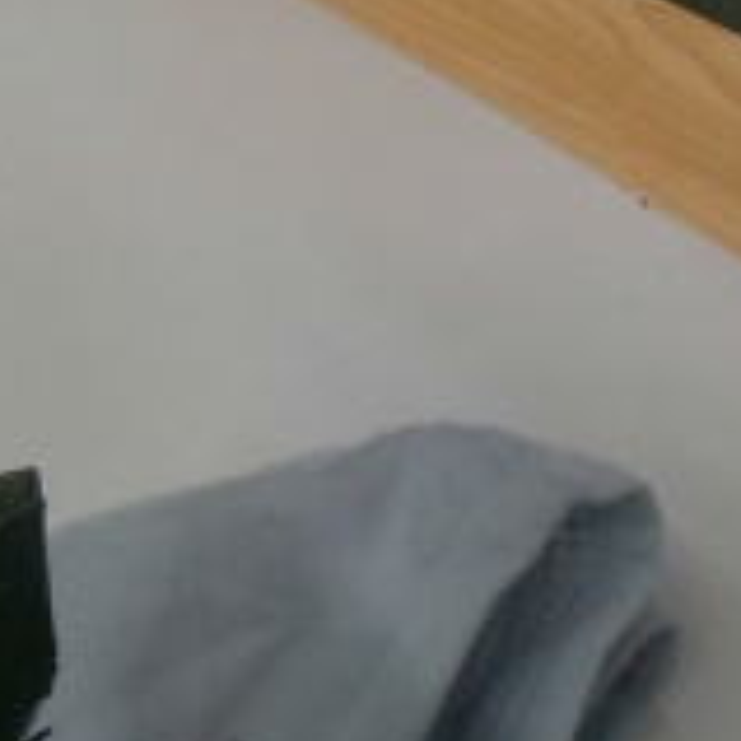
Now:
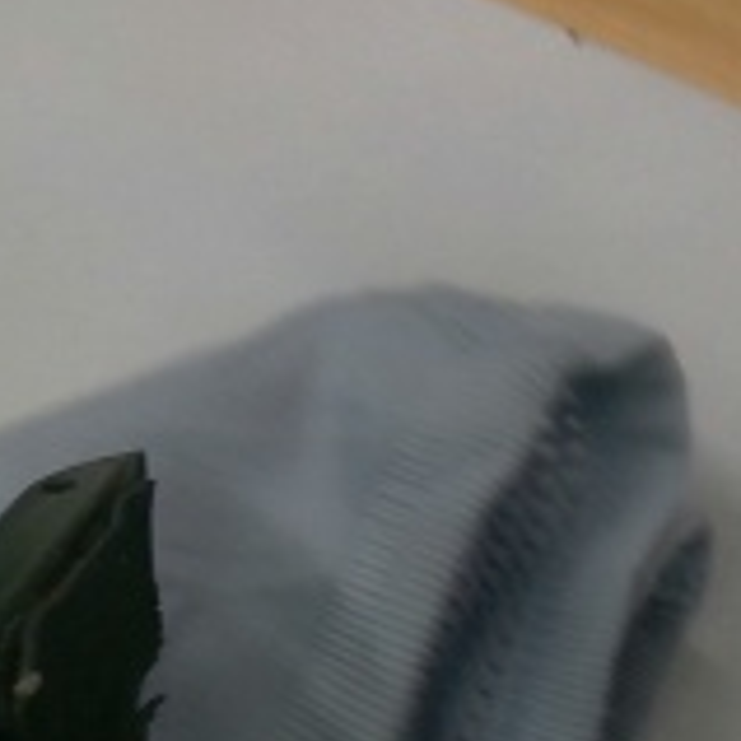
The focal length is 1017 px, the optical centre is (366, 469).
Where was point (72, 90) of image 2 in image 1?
[230, 205]
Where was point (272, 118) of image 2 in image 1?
[388, 247]
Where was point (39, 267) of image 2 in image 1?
[191, 351]
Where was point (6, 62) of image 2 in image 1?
[180, 176]
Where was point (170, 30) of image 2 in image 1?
[313, 161]
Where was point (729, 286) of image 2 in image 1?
[739, 428]
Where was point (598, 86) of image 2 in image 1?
[657, 246]
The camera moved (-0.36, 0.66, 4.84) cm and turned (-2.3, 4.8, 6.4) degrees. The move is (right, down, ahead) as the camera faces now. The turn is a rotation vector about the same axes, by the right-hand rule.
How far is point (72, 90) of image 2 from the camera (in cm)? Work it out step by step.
Same point in image 1: (230, 205)
Lens distortion: small
With the camera's turn undone = (230, 205) rotated by (2.3, -4.8, -6.4) degrees = (108, 179)
Parallax in y = 179 - 90 = 89 px
Pixels from centre = 179 - 469 = -290 px
Depth = (focal length × move down - pixels from centre × move ahead) / parallax = (1017 × 0.66 - (-290) × 4.84) / 89 = (671.22 - (-1403.6)) / 89 = 2074.82 / 89 = 23.3 cm
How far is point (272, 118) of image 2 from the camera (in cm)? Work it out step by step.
Same point in image 1: (388, 247)
Lens distortion: small
With the camera's turn undone = (388, 247) rotated by (2.3, -4.8, -6.4) degrees = (275, 207)
Parallax in y = 207 - 118 = 89 px
Pixels from centre = 207 - 469 = -262 px
Depth = (focal length × move down - pixels from centre × move ahead) / parallax = (1017 × 0.66 - (-262) × 4.84) / 89 = (671.22 - (-1268.08)) / 89 = 1939.3 / 89 = 21.8 cm
